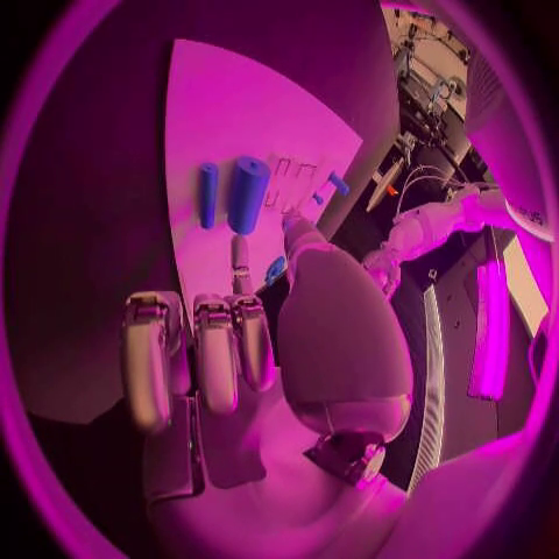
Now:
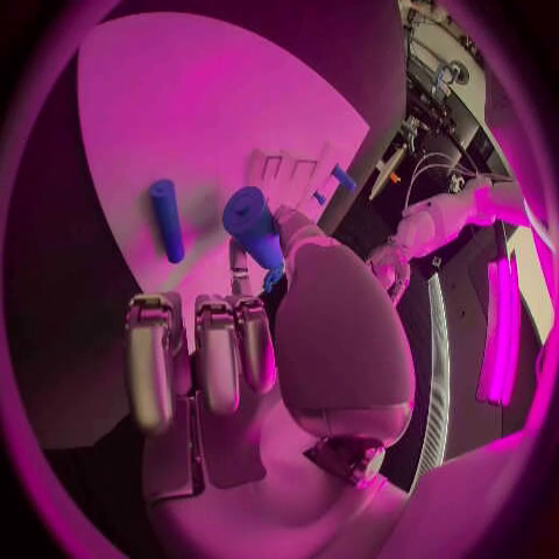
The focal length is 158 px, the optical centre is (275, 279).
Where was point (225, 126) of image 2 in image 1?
[253, 133]
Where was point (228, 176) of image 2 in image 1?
hidden
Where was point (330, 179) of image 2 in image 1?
[327, 184]
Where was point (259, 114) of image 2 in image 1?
[276, 127]
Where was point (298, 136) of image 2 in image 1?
[302, 146]
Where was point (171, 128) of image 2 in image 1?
[220, 128]
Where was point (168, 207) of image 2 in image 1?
[212, 182]
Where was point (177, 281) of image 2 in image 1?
[200, 252]
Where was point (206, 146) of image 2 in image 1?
[239, 145]
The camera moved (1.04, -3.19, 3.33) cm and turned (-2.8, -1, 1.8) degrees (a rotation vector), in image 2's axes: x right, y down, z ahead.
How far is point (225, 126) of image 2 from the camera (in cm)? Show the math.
Match in image 1: (253, 133)
Lens distortion: too large to triangulate
Depth by eye ≈ 7.7 cm
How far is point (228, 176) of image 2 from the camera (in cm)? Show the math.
Match in image 1: hidden, so can't triangulate
Depth by eye ≈ 10.6 cm
